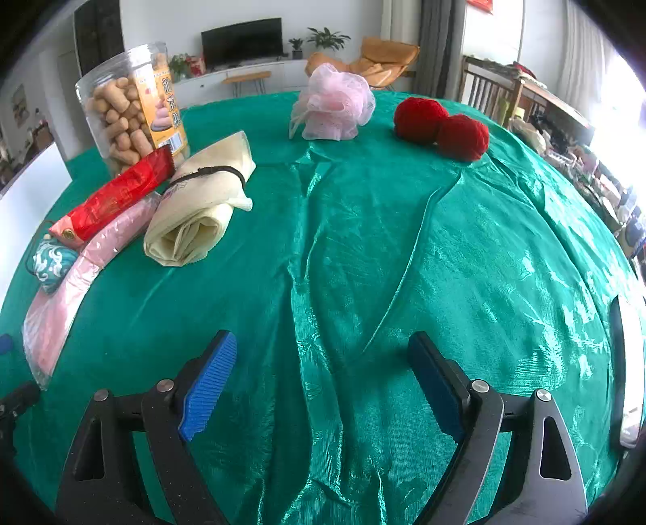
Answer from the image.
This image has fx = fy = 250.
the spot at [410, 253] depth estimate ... 147 mm
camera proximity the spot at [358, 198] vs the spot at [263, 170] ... the spot at [358, 198]
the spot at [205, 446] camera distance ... 81 mm
